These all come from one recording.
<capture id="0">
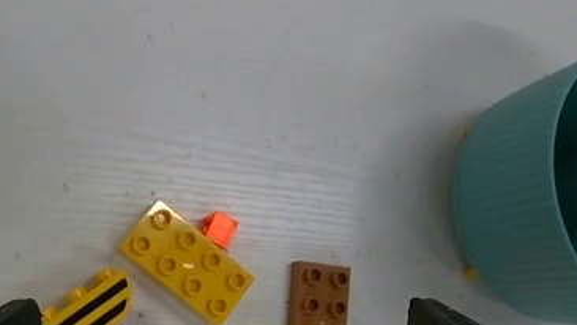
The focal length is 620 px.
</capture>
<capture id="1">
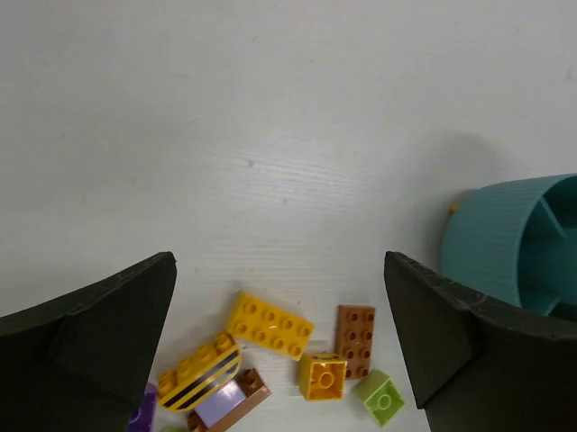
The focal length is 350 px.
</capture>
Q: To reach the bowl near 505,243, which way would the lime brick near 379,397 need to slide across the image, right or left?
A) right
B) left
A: A
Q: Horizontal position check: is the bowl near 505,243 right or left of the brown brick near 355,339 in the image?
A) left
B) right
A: B
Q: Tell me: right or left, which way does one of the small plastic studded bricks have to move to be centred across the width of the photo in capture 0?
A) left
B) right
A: B
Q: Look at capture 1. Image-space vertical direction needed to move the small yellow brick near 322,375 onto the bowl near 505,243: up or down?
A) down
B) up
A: B
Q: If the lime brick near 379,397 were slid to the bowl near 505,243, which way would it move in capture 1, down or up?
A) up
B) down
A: A
